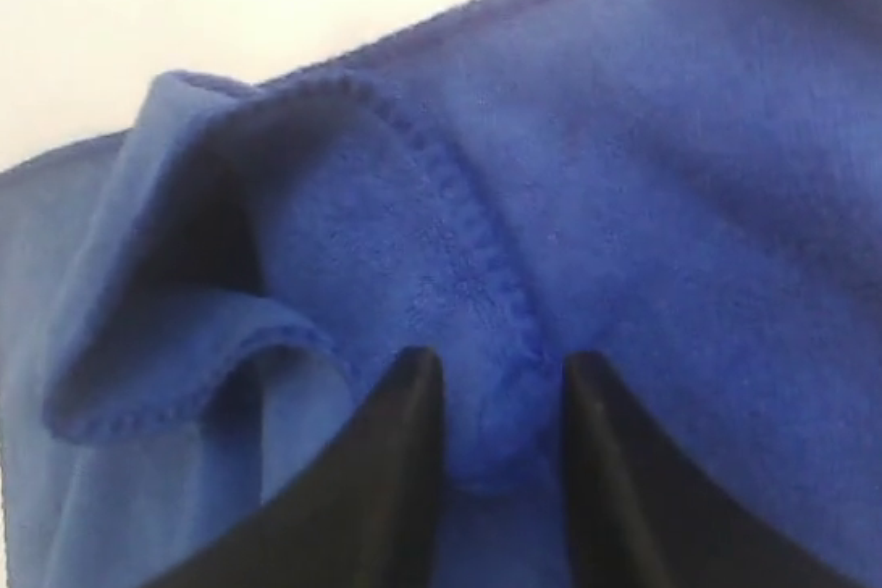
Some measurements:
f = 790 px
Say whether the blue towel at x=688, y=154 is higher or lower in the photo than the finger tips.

Higher.

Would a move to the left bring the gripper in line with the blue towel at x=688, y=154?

Nope.

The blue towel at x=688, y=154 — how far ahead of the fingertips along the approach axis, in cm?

1.3 cm.

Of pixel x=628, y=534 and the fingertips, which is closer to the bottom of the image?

Pixel x=628, y=534.

